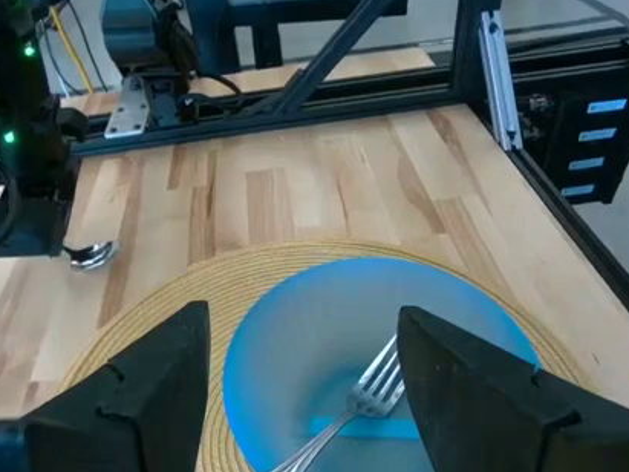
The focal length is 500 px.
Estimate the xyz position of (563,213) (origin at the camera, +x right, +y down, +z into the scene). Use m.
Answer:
(0.220, -0.020, 0.463)

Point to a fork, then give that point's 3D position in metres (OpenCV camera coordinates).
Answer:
[360,405], at (0.029, 0.110, 0.327)

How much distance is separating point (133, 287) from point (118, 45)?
26.5 cm

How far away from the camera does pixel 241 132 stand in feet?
1.98

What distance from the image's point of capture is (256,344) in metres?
0.31

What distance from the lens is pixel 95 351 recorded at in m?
0.37

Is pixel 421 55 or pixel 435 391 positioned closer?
pixel 435 391

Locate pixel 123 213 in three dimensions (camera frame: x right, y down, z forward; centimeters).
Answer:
(-20.0, -2.3, 50.1)

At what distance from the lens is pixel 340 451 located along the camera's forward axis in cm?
30.6

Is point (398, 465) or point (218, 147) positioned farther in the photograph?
point (218, 147)

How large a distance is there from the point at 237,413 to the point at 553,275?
0.28 metres

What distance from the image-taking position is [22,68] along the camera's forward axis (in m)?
0.30

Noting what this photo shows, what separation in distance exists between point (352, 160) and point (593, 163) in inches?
13.83

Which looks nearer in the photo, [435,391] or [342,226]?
[435,391]

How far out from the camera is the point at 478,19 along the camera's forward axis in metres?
0.55

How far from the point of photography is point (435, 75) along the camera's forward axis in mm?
642

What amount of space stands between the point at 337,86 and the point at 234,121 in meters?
0.14

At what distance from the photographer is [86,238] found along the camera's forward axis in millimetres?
475
